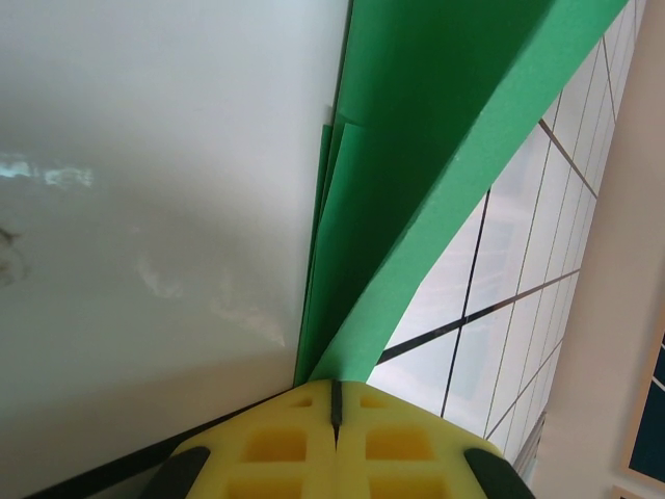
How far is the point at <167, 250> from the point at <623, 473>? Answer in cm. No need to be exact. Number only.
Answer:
73
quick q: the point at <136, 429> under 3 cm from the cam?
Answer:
No
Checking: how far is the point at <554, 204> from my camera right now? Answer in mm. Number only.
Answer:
296
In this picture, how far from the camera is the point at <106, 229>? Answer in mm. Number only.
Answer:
51
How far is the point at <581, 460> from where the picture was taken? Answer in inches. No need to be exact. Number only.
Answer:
23
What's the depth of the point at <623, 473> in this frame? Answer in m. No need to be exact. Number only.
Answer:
0.57
